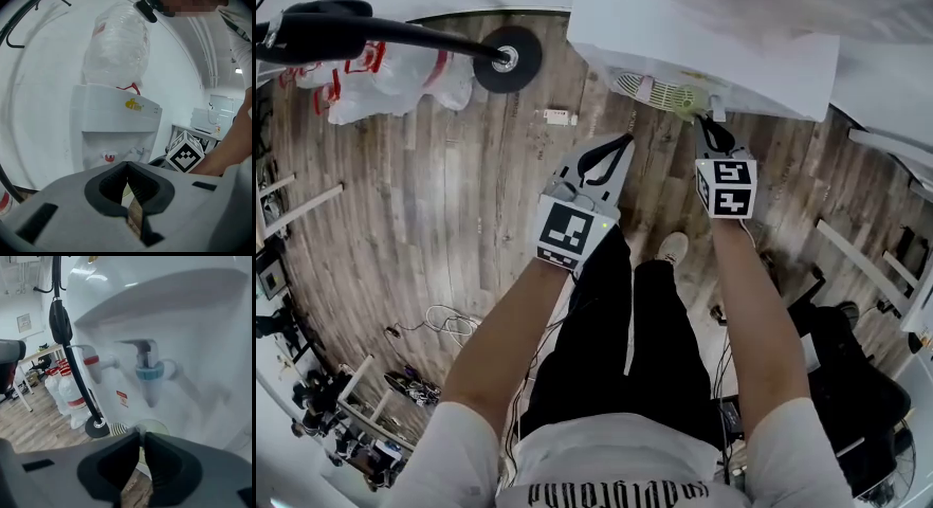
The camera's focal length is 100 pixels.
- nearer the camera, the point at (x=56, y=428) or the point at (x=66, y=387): point at (x=66, y=387)
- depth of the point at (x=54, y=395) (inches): 35.4
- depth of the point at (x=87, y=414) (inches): 36.9
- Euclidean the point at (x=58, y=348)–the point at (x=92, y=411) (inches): 52.1
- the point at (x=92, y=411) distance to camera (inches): 28.7
